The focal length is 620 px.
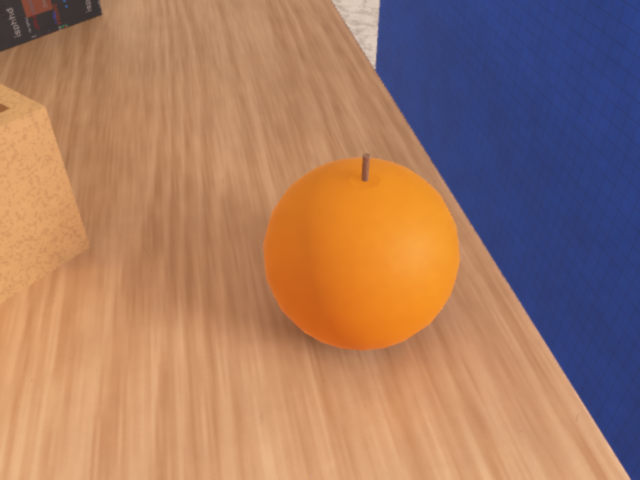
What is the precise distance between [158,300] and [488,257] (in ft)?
0.500

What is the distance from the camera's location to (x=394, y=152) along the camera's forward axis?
360mm

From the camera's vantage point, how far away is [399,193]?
0.710 feet

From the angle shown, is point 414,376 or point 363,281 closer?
point 363,281

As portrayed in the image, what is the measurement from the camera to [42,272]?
0.281 metres

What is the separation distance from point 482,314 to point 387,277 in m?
0.077

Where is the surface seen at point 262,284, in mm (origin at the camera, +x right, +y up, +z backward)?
(-26, -20, -278)

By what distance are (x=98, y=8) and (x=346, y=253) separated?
0.410 metres

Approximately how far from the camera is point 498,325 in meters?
0.260

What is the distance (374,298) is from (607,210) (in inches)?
18.10

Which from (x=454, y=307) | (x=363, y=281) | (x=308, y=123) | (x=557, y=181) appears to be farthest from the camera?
(x=557, y=181)

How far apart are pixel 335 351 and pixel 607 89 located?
44.4cm

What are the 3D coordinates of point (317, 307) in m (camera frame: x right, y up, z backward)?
(-0.001, -0.023, -0.214)

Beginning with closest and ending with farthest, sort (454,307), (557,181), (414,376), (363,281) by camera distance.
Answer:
(363,281) < (414,376) < (454,307) < (557,181)

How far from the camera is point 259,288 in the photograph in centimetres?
27.7

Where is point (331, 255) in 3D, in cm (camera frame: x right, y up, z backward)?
(0.4, -0.5, -20.7)

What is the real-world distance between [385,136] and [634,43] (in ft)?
0.946

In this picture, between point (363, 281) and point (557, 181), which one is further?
point (557, 181)

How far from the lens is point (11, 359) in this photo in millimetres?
246

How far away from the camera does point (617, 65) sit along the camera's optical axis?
21.52 inches

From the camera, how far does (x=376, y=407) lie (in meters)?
0.230

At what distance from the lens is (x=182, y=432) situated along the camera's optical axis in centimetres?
22.2
